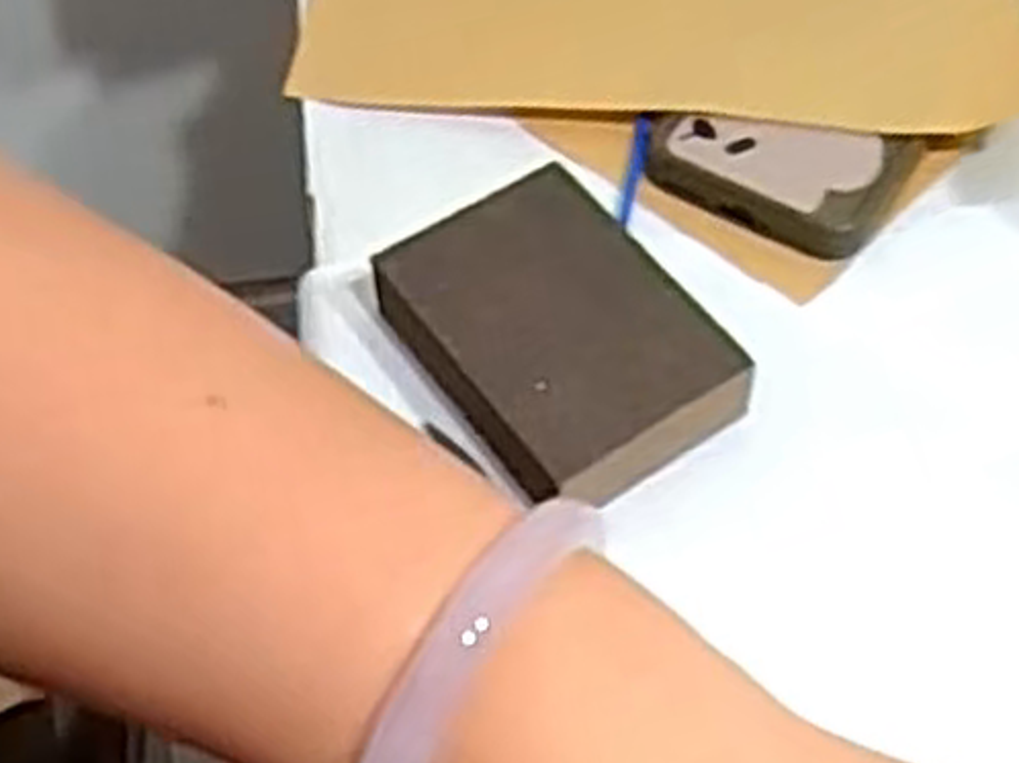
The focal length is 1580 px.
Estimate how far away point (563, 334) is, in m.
0.45
